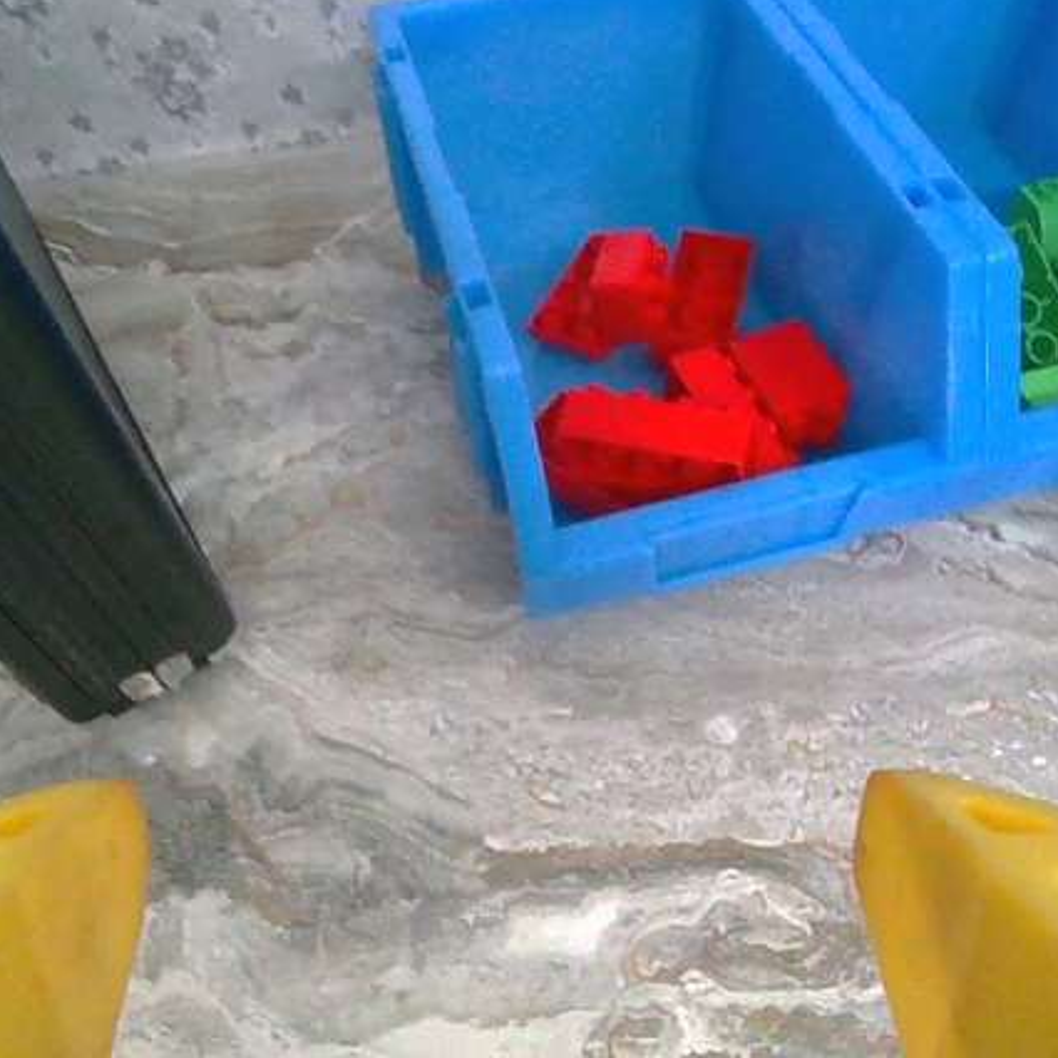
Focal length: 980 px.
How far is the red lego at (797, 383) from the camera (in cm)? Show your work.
True size ≈ 4.9 cm
Opposite edges: (764, 332), (836, 442)
Size in the image = √((836 - 764)² + (442 - 332)²) = 131 px
Distance from the camera = focal length · true size / size in the image = 980 · 4.9 / 131 = 36.7 cm
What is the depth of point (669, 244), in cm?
45.0
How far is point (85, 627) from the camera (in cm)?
28.5
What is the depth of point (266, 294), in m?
0.460
